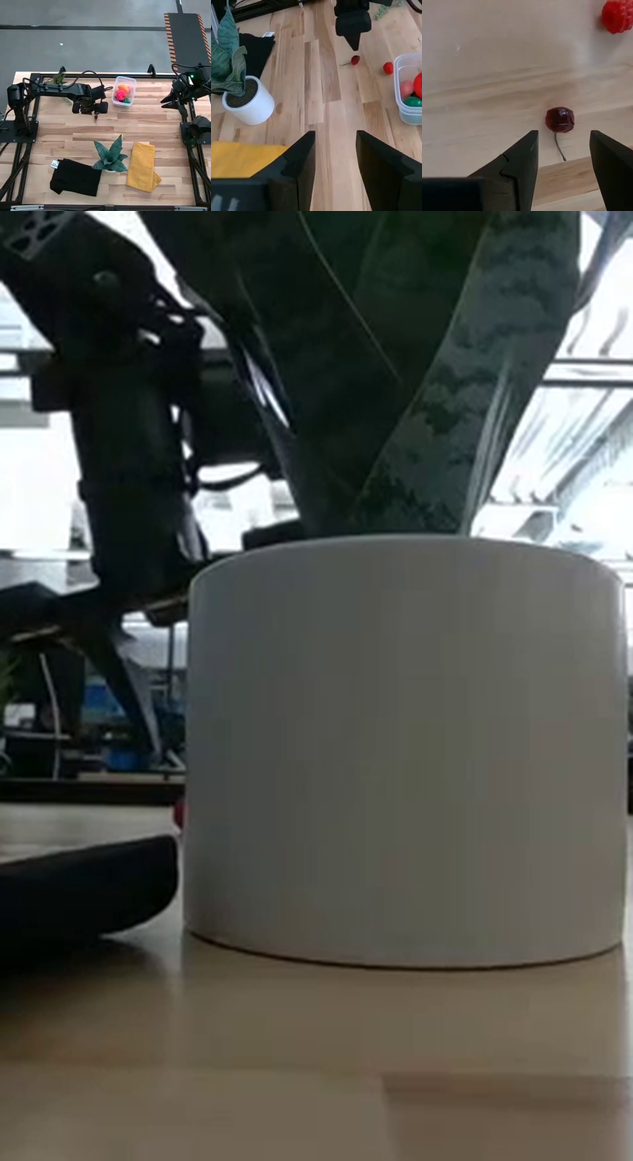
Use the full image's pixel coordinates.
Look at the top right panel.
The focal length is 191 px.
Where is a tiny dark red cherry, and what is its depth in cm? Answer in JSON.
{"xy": [561, 119], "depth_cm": 13.6}
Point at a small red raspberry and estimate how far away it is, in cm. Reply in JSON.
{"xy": [622, 14], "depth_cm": 11.9}
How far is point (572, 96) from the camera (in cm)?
14.8
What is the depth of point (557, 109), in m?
0.137
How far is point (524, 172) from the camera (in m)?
0.069
